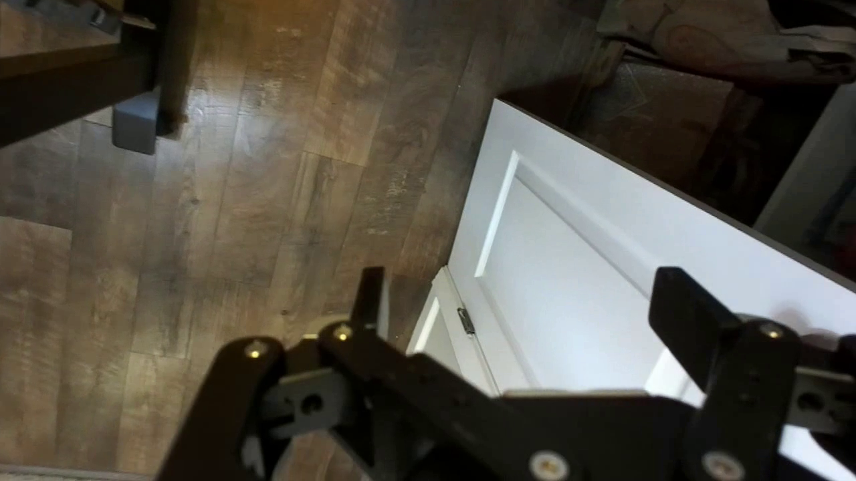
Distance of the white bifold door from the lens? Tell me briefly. The camera is 775 mm from the white bifold door.
